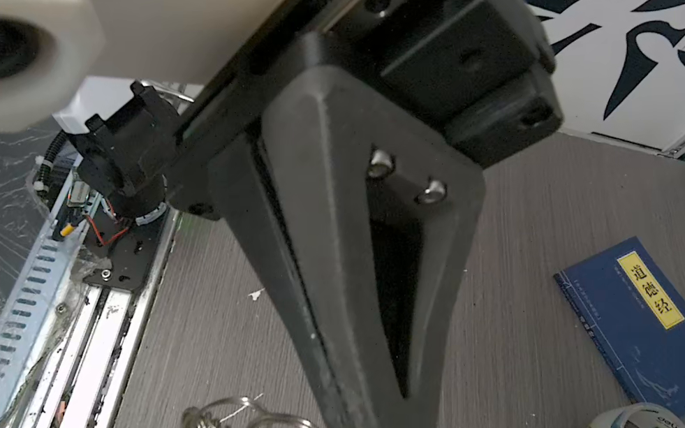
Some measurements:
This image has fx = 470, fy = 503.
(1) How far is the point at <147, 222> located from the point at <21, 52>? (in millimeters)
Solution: 456
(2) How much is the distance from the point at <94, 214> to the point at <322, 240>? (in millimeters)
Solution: 464
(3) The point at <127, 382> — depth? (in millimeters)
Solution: 435
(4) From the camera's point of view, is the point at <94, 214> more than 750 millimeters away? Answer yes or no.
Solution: no
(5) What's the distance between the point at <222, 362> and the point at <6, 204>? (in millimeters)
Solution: 279
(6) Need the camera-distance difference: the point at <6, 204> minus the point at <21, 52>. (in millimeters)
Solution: 413
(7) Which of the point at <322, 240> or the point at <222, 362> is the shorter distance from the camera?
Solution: point at <322, 240>
